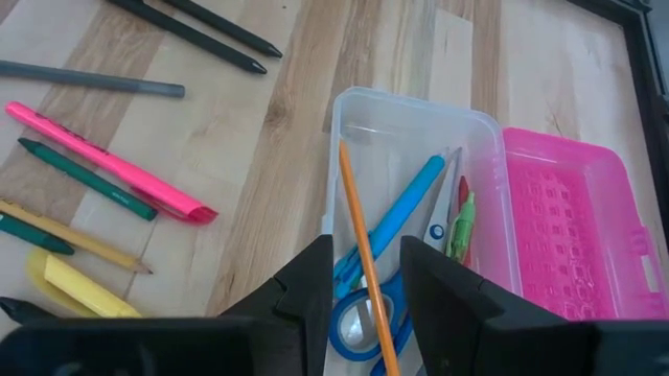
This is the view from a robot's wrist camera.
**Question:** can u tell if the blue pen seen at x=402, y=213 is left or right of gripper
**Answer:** right

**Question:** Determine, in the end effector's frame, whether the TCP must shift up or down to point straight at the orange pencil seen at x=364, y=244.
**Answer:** down

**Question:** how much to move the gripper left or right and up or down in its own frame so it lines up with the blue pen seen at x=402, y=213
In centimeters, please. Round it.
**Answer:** right: 4 cm, down: 4 cm

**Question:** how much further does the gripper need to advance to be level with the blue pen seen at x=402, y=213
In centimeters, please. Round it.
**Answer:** ~12 cm

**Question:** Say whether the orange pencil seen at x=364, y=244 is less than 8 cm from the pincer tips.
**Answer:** nope

